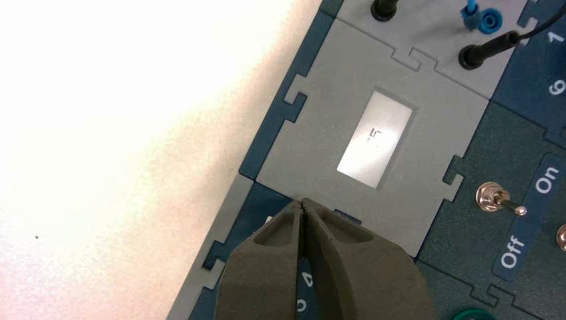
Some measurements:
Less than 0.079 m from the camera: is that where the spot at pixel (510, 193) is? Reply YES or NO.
NO.
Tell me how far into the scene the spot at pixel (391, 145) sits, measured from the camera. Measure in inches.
~6.3 in.
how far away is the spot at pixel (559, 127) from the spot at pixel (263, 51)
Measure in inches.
~6.8 in.
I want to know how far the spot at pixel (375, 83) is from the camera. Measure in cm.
~15.8 cm.
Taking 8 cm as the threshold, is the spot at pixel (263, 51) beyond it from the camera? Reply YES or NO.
YES.
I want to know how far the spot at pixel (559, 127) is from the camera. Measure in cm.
~16.4 cm.
